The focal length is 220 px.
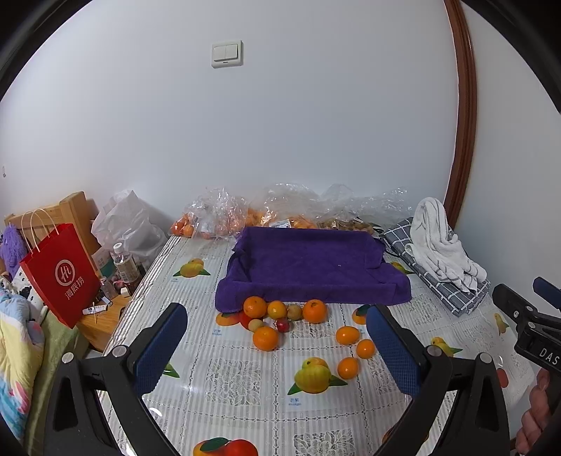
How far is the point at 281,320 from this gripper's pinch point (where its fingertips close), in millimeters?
227

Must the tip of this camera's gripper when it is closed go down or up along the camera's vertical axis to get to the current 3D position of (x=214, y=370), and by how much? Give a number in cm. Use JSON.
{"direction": "down", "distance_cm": 15.3}

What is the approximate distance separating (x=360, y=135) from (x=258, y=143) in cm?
29.7

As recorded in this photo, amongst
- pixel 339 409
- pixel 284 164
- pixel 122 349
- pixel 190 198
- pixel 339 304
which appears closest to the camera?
pixel 122 349

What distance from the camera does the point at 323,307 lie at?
346 mm

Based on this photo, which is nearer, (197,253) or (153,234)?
(197,253)

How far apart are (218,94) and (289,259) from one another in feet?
1.62

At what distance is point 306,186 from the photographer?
626mm

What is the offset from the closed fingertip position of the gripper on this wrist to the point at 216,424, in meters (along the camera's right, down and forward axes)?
(-0.078, 0.200, 0.069)

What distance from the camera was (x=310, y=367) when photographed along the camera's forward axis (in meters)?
0.28

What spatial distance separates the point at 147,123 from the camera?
1.688 ft

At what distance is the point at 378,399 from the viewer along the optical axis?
0.734 feet

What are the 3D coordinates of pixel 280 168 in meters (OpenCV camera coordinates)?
(0.010, -0.219, 0.602)

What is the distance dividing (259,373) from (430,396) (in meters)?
0.28

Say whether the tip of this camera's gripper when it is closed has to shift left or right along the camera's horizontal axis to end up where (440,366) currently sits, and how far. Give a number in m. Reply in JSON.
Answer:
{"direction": "right", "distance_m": 0.061}

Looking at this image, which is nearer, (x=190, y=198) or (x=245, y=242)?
(x=245, y=242)

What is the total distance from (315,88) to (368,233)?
42.5 centimetres

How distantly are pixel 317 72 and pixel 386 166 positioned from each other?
0.35 m

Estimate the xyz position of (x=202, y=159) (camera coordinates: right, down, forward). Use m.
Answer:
(-0.226, -0.253, 0.588)

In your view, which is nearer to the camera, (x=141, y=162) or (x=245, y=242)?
(x=245, y=242)

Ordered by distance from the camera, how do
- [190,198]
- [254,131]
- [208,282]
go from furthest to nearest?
[190,198]
[254,131]
[208,282]

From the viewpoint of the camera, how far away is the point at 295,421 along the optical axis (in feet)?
0.69

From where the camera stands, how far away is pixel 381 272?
1.437 feet

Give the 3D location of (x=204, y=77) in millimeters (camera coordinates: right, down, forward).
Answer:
(-207, -472, 453)

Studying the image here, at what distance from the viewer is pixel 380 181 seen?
0.61 metres

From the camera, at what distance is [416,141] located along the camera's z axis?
0.53m

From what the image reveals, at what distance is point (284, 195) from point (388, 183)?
13.56 inches
